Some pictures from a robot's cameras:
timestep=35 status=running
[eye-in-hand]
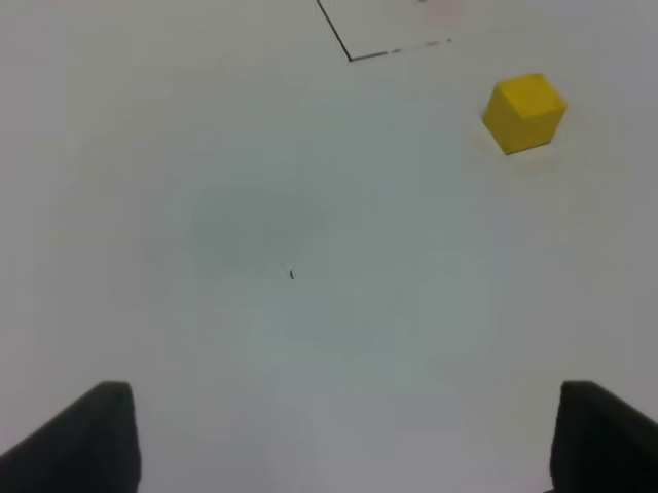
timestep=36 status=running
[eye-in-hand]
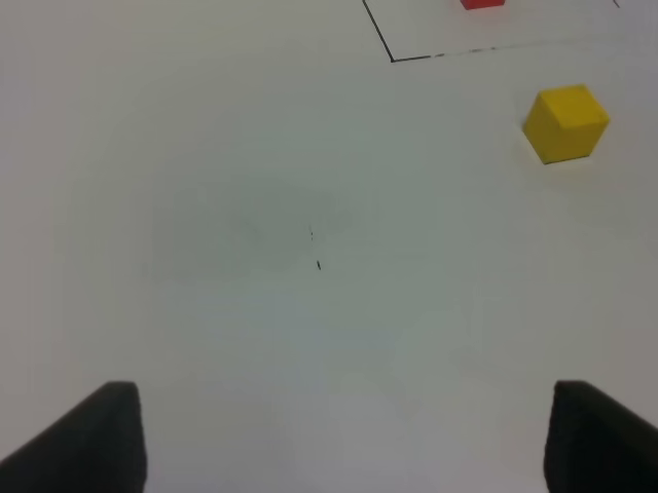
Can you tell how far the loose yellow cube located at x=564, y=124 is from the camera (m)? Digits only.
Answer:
0.443
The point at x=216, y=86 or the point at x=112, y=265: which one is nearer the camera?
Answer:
point at x=112, y=265
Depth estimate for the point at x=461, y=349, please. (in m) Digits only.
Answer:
0.380
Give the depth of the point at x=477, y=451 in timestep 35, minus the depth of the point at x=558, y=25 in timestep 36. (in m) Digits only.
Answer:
-0.225
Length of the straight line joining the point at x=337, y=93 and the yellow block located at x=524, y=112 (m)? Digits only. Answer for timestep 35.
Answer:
0.149
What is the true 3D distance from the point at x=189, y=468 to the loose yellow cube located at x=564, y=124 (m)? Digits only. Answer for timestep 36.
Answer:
0.333
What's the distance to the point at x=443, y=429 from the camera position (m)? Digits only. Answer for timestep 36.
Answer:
0.351
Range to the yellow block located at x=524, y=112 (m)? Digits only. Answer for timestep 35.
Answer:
0.448
